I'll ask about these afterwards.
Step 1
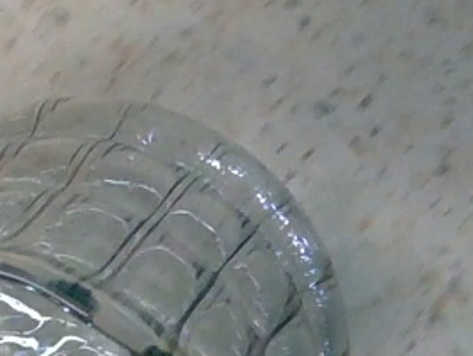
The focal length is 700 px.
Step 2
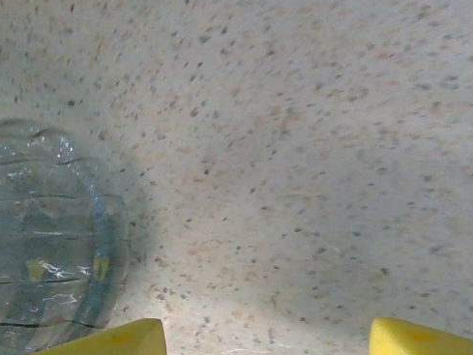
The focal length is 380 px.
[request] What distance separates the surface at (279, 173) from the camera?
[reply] approx. 0.159 m
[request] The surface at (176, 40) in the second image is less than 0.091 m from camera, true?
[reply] no
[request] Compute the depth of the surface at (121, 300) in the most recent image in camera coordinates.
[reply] approx. 0.169 m
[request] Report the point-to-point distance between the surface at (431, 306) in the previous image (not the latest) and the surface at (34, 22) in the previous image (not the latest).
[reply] approx. 0.122 m
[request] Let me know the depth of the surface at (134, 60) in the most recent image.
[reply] approx. 0.183 m
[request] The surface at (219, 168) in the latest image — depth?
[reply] approx. 0.166 m
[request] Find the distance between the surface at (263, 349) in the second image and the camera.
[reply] approx. 0.151 m
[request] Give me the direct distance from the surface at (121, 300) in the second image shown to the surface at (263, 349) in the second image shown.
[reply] approx. 0.067 m
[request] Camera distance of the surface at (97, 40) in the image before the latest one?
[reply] approx. 0.175 m
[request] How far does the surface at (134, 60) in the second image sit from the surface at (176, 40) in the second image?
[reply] approx. 0.022 m
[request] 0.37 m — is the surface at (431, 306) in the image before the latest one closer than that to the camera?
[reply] yes
